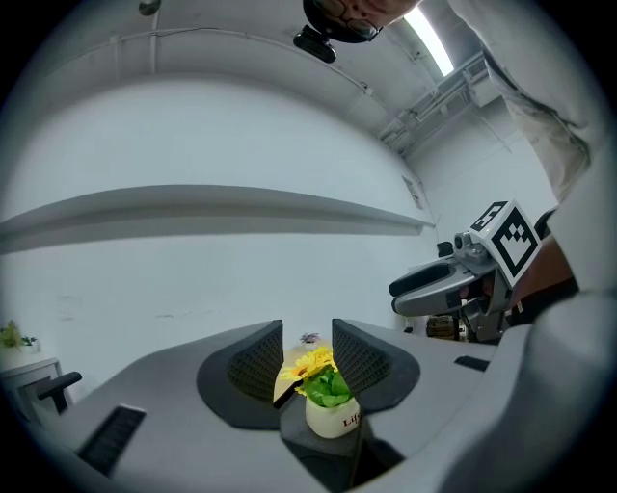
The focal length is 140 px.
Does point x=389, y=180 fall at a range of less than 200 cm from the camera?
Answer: yes
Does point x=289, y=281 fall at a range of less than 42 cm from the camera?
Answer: no
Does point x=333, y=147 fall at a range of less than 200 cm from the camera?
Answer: yes
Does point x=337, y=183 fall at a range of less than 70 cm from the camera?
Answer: no
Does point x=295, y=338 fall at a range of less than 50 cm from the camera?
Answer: no
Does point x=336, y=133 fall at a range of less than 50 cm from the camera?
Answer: no
